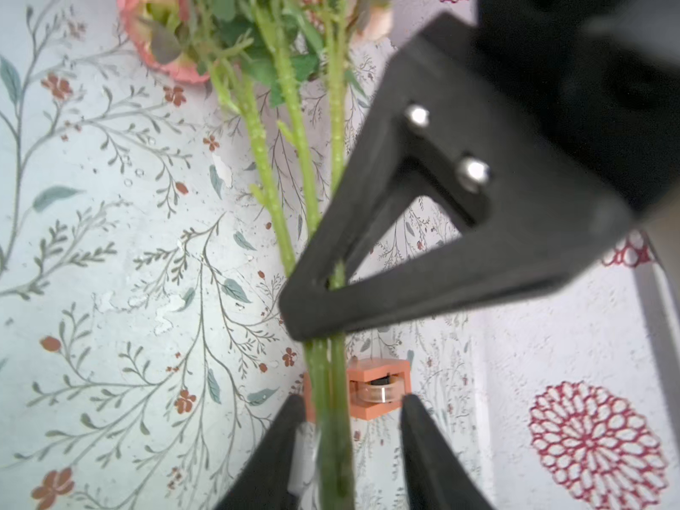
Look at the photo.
> Looking at this photo, is the spot at (411, 174) farther from the camera than the spot at (46, 173)? Answer in JSON.
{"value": false}
> distance camera the spot at (567, 445)
In centimetres, please. Answer in JSON.
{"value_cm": 46.8}
> depth of the spot at (209, 146)
In centimetres, please. Answer in JSON.
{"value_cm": 28.0}
> The spot at (45, 423) or the spot at (480, 106): which one is nearer the camera? Answer in JSON.
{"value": "spot at (480, 106)"}
